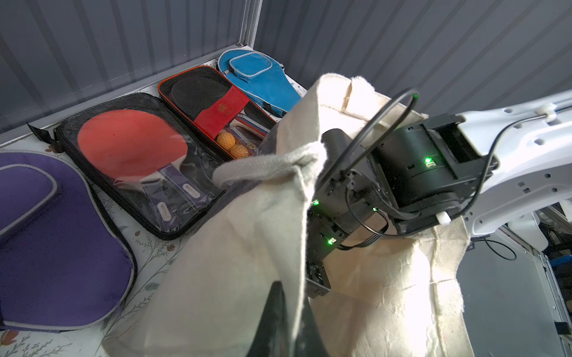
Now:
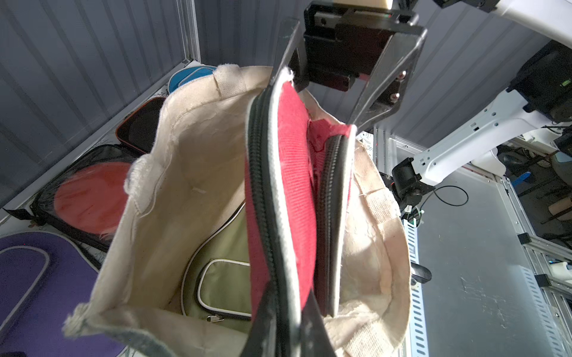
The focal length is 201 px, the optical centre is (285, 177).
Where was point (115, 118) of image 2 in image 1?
[160, 74]
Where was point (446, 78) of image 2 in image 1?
hidden
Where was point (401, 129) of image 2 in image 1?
hidden
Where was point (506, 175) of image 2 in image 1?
[544, 251]
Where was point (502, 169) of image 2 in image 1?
[542, 243]
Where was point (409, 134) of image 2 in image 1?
hidden
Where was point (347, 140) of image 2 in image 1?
moved
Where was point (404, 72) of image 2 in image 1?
moved
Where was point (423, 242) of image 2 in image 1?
hidden
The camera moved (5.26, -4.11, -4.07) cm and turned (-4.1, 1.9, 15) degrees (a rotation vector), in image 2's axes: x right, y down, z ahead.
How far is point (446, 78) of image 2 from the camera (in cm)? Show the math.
Match in image 1: hidden, so can't triangulate
Estimated depth ≈ 58.6 cm
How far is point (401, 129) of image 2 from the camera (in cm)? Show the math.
Match in image 1: hidden, so can't triangulate
Estimated depth ≈ 74.2 cm
